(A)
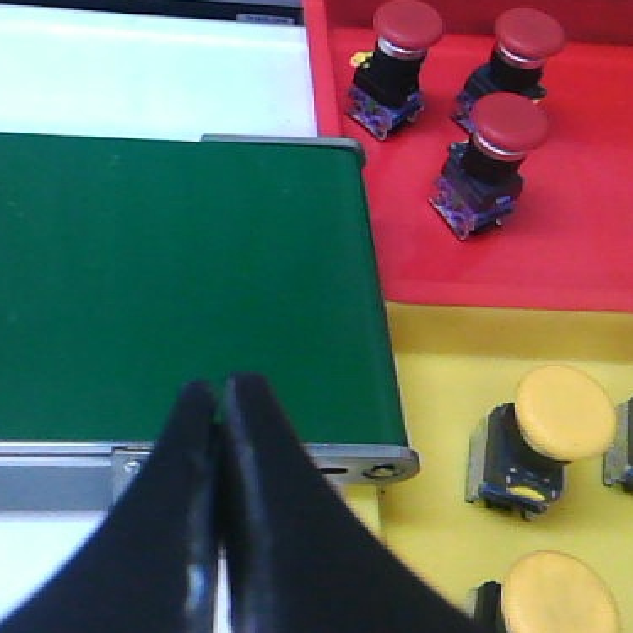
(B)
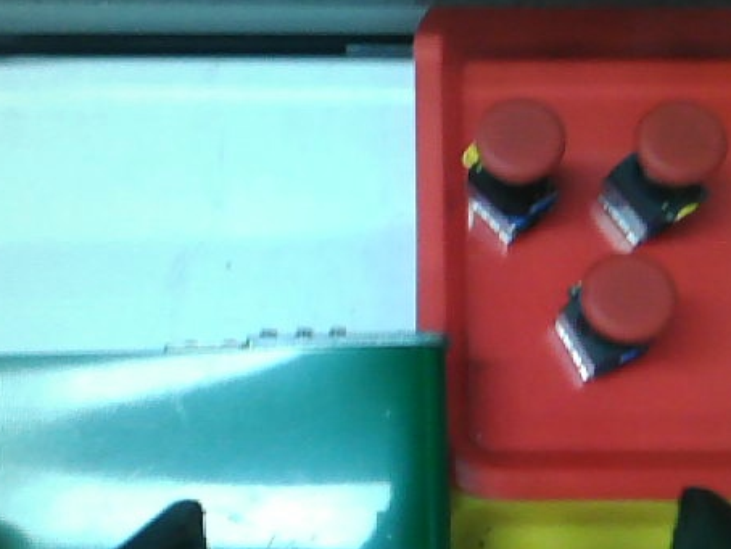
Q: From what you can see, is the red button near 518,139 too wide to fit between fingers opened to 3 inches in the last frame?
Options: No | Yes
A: No
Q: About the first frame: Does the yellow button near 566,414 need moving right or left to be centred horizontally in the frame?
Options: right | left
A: left
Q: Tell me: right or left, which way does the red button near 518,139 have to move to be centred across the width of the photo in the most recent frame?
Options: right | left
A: left
